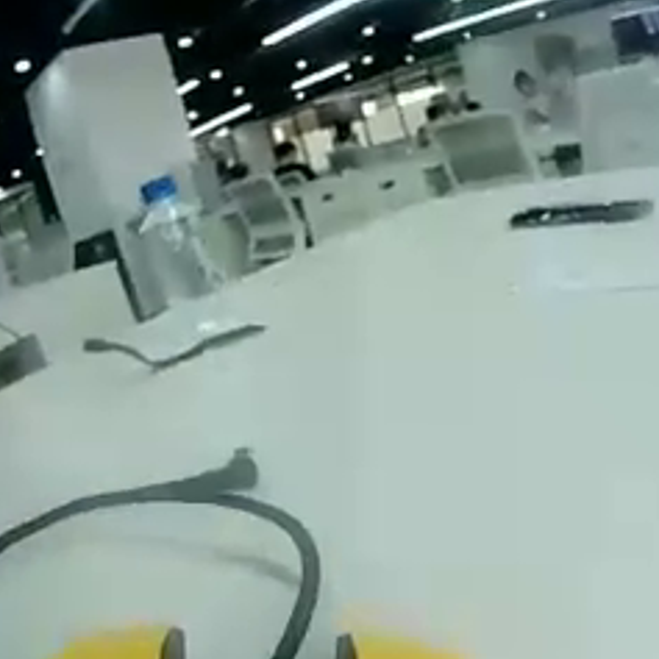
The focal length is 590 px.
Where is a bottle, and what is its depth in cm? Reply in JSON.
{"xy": [171, 229], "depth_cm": 50.6}
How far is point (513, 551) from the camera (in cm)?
14.6
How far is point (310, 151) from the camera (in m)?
5.110
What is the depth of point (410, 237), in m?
0.670
